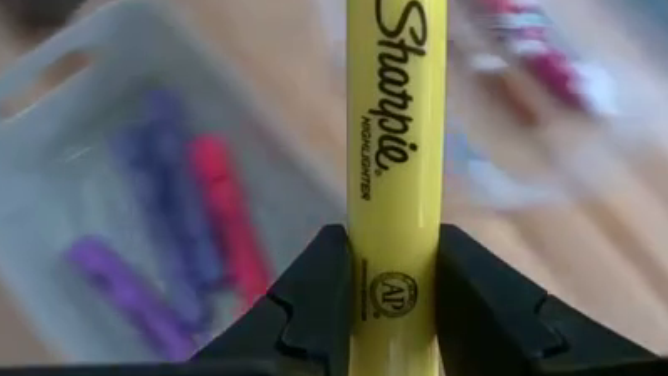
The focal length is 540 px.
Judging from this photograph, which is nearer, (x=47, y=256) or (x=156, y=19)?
(x=156, y=19)

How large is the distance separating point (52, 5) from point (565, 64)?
1.075 feet

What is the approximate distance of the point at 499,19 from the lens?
34.6 cm

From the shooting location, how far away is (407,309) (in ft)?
0.297

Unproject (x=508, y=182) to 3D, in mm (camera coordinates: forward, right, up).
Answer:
(331, 107, 3)

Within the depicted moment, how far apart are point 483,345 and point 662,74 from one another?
1.181 ft

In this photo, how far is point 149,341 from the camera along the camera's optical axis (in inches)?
11.19

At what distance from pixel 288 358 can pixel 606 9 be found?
15.17 inches

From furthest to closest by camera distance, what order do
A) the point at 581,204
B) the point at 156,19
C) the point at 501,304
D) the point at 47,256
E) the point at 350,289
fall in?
the point at 581,204 > the point at 47,256 > the point at 156,19 > the point at 350,289 > the point at 501,304

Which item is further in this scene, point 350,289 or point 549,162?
point 549,162

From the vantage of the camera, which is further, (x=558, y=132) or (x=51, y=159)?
(x=558, y=132)

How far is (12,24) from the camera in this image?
340mm

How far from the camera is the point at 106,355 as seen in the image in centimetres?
28.5

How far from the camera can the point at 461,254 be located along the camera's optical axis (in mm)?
89

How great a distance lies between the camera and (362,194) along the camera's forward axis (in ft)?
0.289

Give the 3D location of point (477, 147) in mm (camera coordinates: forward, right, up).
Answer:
(333, 89, 25)

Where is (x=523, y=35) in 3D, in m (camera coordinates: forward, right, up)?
(0.344, 0.123, 0.099)

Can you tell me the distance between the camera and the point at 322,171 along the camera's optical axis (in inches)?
12.92

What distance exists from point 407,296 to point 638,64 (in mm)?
343

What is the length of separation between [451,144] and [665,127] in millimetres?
148

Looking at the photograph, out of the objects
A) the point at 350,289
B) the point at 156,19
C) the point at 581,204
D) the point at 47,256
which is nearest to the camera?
the point at 350,289

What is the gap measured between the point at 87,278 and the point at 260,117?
0.430 feet

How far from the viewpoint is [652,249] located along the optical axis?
12.98 inches
